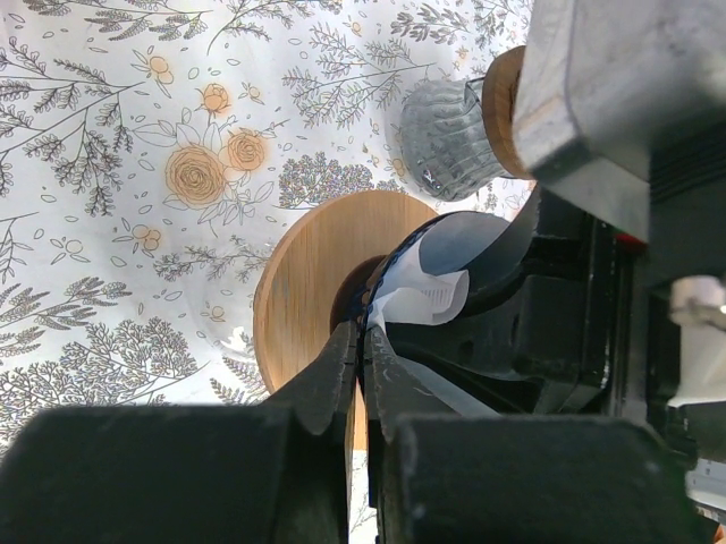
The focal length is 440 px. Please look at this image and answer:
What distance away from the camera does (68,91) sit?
0.25 m

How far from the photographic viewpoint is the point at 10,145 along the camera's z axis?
0.777 feet

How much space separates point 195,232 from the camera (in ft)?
0.97

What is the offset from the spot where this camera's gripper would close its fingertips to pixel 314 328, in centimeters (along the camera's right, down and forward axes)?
(-1.9, 0.2, 3.5)

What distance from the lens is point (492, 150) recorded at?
32.6 cm

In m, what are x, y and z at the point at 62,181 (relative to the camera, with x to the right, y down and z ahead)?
(-0.173, -0.054, 0.251)

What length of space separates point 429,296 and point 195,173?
21.3cm

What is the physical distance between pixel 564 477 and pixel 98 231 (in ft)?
0.95

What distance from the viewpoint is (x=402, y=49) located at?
0.40 m

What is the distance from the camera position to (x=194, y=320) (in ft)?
0.97

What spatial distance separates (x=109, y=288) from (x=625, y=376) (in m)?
0.27

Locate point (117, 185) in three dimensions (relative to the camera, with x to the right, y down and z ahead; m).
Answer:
(-0.150, -0.055, 0.267)

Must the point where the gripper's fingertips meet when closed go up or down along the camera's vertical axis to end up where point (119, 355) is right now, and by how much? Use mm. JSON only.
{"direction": "down", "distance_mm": 29}

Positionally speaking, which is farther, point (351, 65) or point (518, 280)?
point (351, 65)

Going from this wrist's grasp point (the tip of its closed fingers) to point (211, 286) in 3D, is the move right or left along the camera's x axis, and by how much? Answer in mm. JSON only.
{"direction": "left", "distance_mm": 103}

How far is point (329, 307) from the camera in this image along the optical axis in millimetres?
187

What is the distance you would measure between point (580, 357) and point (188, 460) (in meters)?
0.08

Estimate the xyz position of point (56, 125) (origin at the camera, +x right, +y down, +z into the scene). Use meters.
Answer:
(-0.175, -0.086, 0.248)

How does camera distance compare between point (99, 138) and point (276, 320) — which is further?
point (99, 138)

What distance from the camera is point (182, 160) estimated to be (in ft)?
0.95

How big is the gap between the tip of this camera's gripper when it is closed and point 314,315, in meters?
0.04

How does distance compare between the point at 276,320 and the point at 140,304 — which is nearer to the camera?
the point at 276,320

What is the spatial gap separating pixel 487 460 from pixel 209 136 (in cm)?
31.1

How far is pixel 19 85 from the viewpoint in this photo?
239 mm

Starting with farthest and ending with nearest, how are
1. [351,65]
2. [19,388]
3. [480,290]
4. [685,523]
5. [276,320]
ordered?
[351,65], [19,388], [276,320], [480,290], [685,523]

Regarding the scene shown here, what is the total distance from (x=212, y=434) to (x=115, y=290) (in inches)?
10.79

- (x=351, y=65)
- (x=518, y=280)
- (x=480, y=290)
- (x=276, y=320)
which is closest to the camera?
(x=518, y=280)
